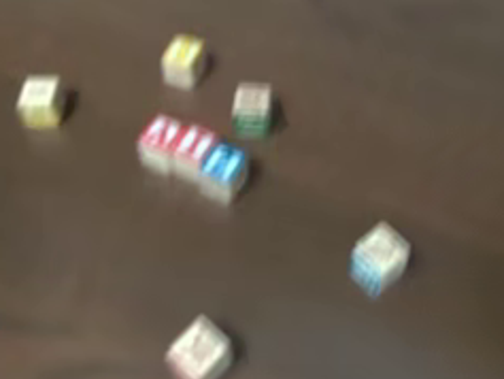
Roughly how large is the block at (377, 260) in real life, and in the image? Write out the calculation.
True size ~ 4.8 cm
Edge pixels: (356, 282), (401, 237)
Size in the image = sqrt((401 - 356)**2 + (282 - 237)**2) = 64 px
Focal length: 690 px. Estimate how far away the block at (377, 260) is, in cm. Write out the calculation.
Distance from the camera = focal length * true size / size in the image = 690 * 4.8 / 64 = 51.8 cm
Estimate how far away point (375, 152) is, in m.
0.601
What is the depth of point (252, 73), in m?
0.667
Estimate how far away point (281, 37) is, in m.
0.699
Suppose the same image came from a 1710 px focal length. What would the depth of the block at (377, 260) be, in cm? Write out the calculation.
Distance from the camera = focal length * true size / size in the image = 1710 * 4.8 / 64 = 128.2 cm
